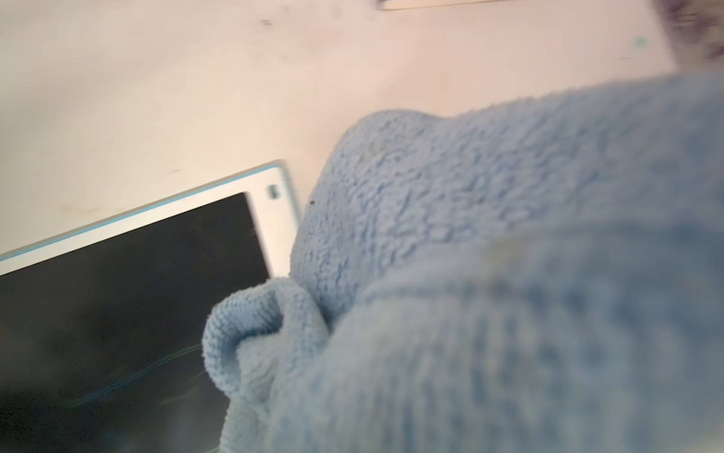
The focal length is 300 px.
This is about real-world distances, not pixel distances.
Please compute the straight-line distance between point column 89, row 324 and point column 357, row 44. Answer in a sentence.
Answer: In the real scene, point column 89, row 324 and point column 357, row 44 are separated by 273 mm, point to point.
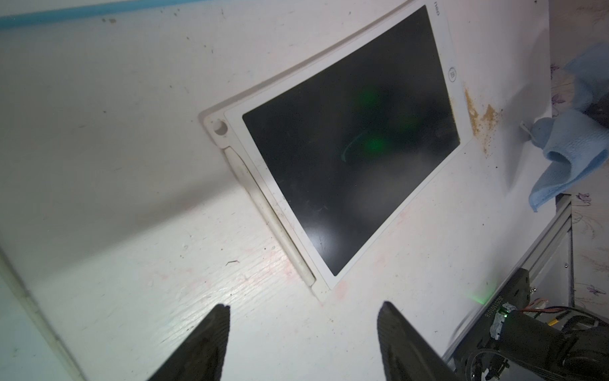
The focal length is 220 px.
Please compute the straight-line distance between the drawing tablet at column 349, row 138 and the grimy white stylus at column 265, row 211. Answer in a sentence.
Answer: In the real scene, the drawing tablet at column 349, row 138 and the grimy white stylus at column 265, row 211 are separated by 89 mm, point to point.
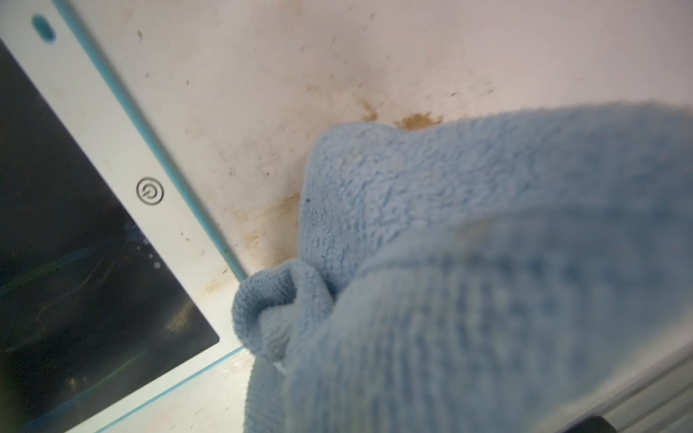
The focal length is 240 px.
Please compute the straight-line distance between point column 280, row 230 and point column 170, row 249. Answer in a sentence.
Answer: In the real scene, point column 280, row 230 and point column 170, row 249 are separated by 61 mm, point to point.
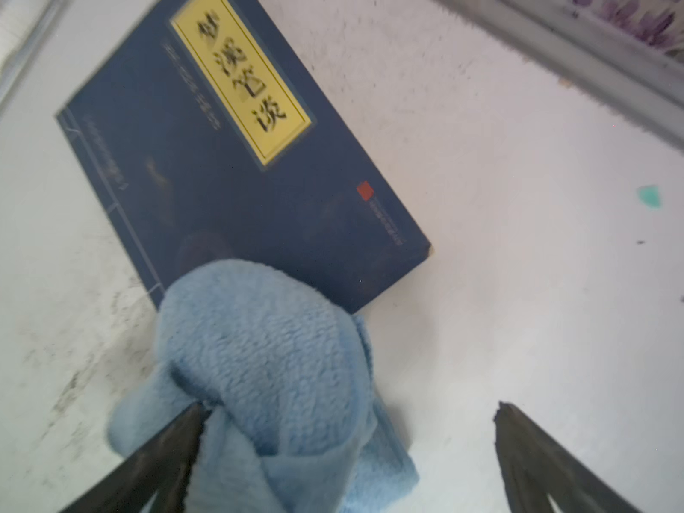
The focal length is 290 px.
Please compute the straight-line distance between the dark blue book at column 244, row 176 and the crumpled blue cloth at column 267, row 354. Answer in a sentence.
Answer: In the real scene, the dark blue book at column 244, row 176 and the crumpled blue cloth at column 267, row 354 are separated by 84 mm, point to point.
